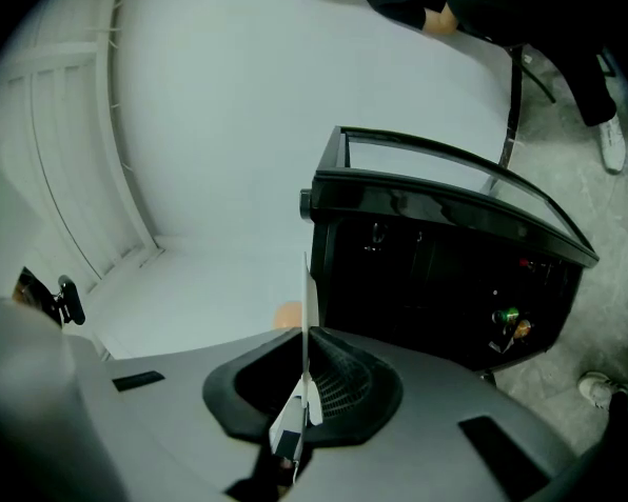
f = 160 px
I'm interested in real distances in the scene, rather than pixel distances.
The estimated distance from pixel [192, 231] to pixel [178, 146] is 65 cm.
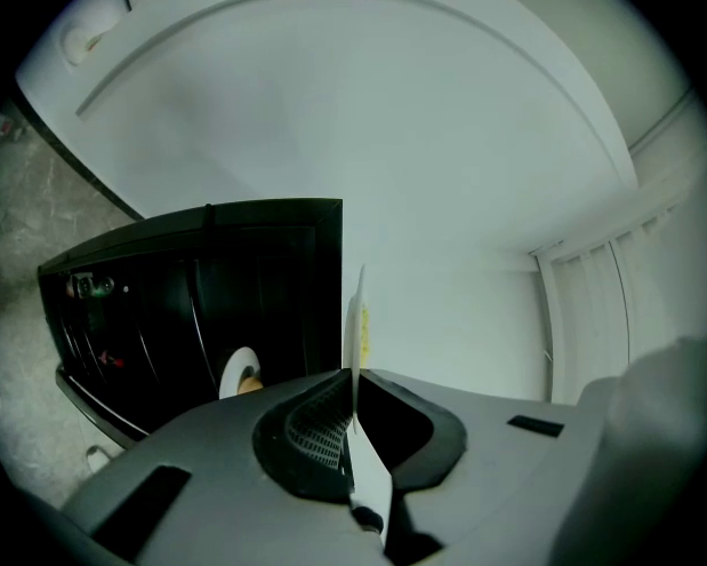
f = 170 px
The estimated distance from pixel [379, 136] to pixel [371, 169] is 12 cm.
